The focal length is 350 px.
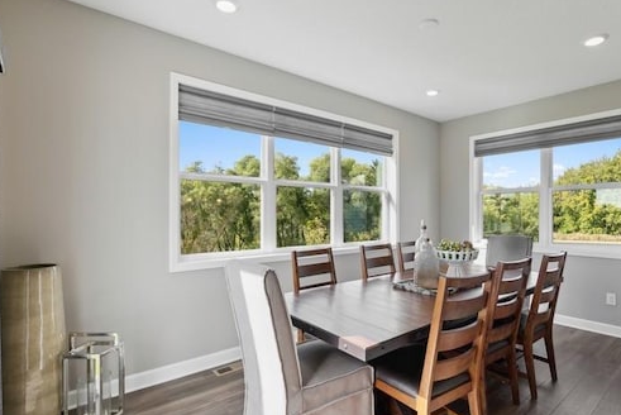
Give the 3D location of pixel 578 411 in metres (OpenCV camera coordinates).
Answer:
(1.68, 1.28, 2.03)

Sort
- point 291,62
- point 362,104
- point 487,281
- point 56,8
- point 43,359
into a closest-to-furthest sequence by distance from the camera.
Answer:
point 487,281
point 43,359
point 56,8
point 291,62
point 362,104

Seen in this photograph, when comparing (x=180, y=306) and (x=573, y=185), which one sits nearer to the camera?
(x=180, y=306)

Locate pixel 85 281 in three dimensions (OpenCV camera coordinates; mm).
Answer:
(-1445, 485, 2462)

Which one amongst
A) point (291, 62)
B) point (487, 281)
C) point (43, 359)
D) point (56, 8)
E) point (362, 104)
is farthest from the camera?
point (362, 104)

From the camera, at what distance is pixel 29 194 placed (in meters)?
2.31

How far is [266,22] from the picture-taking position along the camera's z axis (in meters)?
2.58

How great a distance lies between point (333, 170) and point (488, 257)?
1849 mm

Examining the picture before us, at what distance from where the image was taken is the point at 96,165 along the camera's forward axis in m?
2.52

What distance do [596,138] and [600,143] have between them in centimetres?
13

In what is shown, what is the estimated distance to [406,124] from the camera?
457 centimetres

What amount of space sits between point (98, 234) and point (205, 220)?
766 millimetres

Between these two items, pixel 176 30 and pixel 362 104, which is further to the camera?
pixel 362 104

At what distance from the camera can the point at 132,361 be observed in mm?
2605

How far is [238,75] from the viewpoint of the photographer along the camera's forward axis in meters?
3.15

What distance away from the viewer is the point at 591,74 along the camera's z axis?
3.17m

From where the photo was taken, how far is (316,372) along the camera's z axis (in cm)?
167

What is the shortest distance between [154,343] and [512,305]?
8.01 feet

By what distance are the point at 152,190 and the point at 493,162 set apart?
4.00 metres

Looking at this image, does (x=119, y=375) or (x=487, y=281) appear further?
(x=119, y=375)

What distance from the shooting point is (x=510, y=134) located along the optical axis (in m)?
4.16

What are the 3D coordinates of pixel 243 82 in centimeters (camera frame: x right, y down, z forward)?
(-56, -107, 317)

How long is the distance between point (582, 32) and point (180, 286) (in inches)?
140
